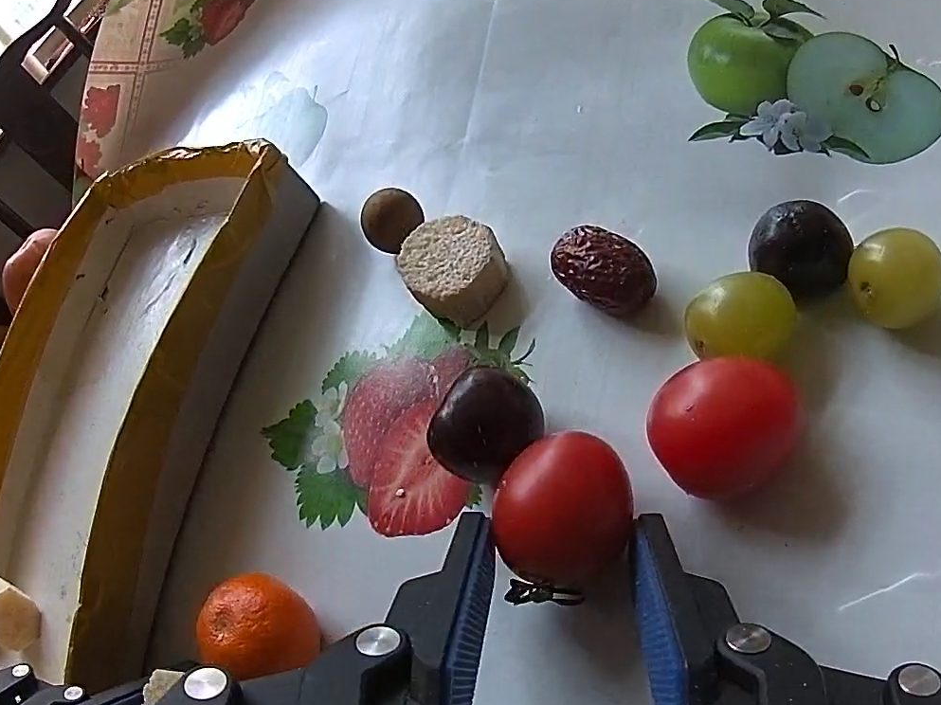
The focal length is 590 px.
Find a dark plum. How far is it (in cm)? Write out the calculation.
Pixel: (486, 423)
Edges: (443, 468), (523, 382)
Apparent size = sqrt((523 - 443)^2 + (468 - 382)^2) = 117 px
Real size ≈ 2.9 cm
Depth = focal length * real size / apparent size = 590 * 2.9 / 117 = 14.6 cm
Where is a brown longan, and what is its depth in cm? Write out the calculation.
Pixel: (391, 217)
Edges: (369, 243), (409, 192)
Apparent size = sqrt((409 - 369)^2 + (243 - 192)^2) = 65 px
Real size ≈ 2.2 cm
Depth = focal length * real size / apparent size = 590 * 2.2 / 65 = 20.0 cm
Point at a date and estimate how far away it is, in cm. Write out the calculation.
Pixel: (603, 269)
Edges: (555, 242), (652, 297)
Apparent size = sqrt((652 - 555)^2 + (297 - 242)^2) = 112 px
Real size ≈ 3.0 cm
Depth = focal length * real size / apparent size = 590 * 3.0 / 112 = 15.8 cm
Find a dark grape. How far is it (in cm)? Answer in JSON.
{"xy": [799, 250], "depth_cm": 13.0}
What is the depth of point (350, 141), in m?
0.23
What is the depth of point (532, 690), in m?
0.12
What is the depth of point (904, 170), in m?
0.15
